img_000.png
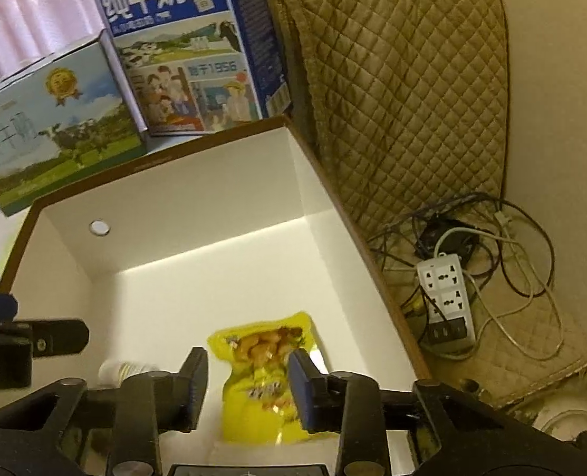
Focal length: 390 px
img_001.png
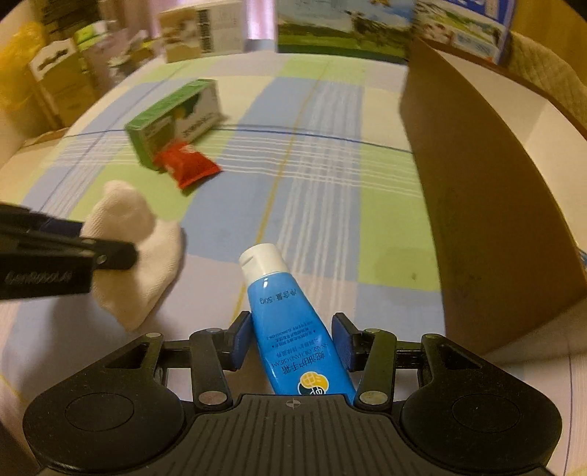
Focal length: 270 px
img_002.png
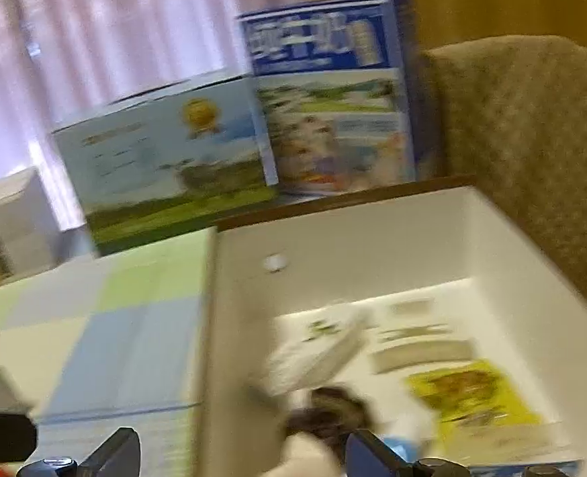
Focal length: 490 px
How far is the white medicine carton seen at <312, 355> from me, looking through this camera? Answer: 39.4 centimeters
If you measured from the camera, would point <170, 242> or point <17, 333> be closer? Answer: point <17, 333>
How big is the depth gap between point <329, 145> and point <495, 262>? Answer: 25.5 centimeters
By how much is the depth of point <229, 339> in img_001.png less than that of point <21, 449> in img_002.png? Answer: 2.2 centimeters
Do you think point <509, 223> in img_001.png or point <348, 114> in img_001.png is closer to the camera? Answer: point <509, 223> in img_001.png
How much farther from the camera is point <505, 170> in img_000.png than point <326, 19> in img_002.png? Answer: 16.2 centimeters
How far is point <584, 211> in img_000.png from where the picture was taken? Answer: 53.8 centimeters
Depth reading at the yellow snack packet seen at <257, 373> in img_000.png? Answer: 25.7 centimeters
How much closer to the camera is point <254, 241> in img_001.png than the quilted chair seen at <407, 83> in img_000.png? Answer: 40.9 centimeters
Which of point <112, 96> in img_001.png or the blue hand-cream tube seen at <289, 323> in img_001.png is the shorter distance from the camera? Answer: the blue hand-cream tube seen at <289, 323> in img_001.png
